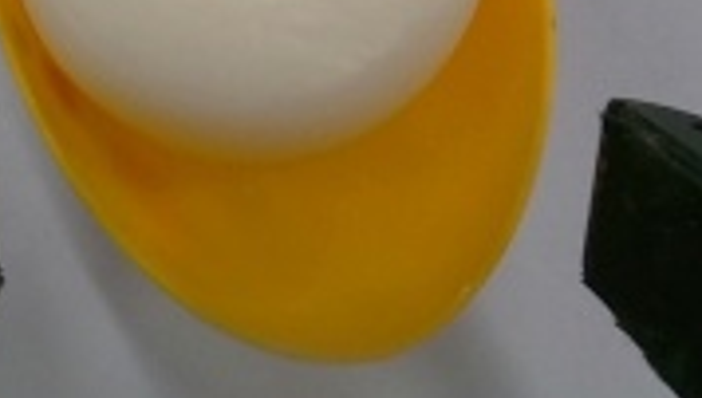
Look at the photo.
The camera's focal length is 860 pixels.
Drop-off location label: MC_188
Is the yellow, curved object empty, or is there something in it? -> Something is in it
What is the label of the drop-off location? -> MC_188
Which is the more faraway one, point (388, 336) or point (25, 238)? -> Point (25, 238)
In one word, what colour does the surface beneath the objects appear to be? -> Grey
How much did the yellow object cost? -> I can't tell its price from the photo.
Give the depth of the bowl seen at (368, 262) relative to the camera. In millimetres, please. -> Approx. 116 mm
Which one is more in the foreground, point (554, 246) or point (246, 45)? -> Point (246, 45)
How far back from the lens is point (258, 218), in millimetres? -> Approx. 118 mm
